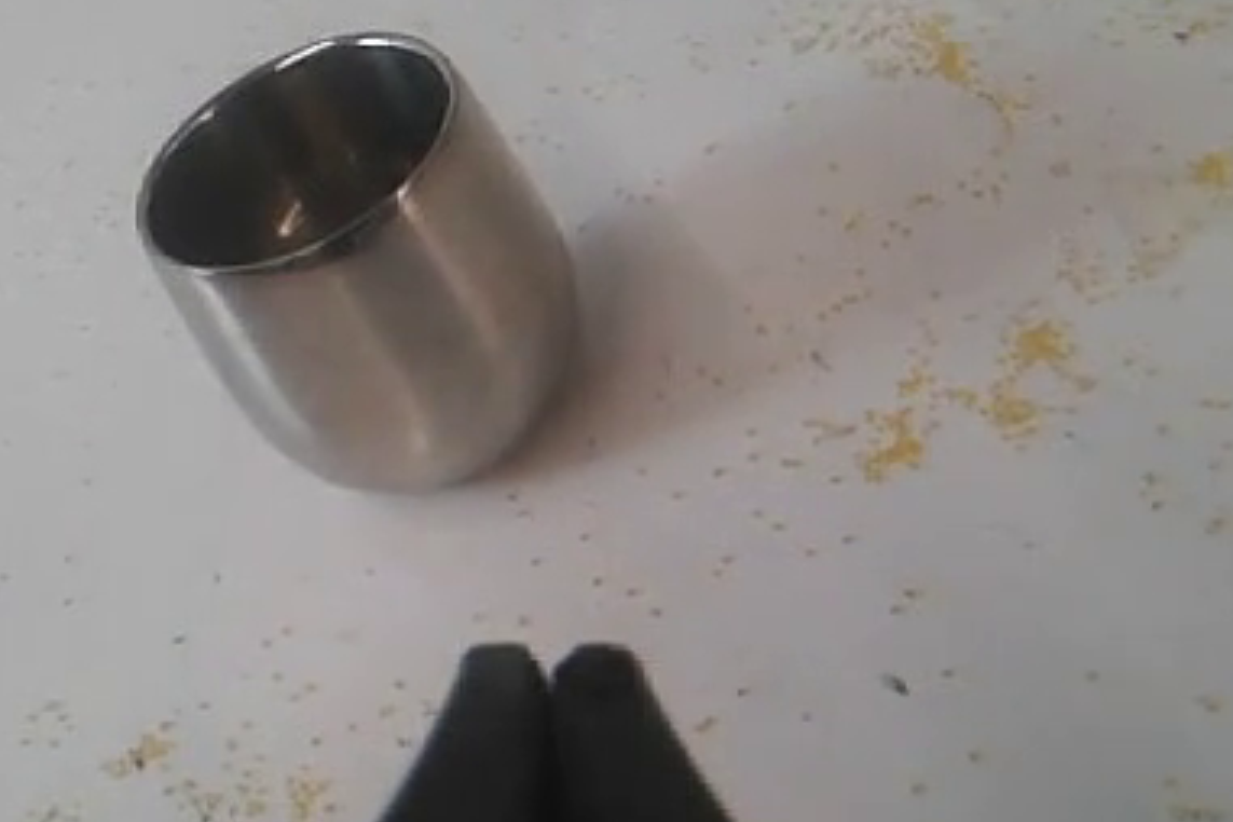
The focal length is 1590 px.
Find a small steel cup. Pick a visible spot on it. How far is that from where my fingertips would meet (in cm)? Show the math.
Where the fingertips would meet: at (548, 764), depth ~ 12.0 cm
Small steel cup: at (354, 247), depth ~ 27.8 cm
Ahead = object depth - fingertip depth = 27.8 - 12.0 = 15.8 cm
Right of the fingertips ~ -3.2 cm
Down from the fingertips ~ -4.8 cm
Total distance = sqrt(ahead**2 + right**2 + down**2) = sqrt(15.8**2 + (-3.2)**2 + (-4.8)**2) = 16.8 cm
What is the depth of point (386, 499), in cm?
33.5
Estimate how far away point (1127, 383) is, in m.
0.287
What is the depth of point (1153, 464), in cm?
27.4
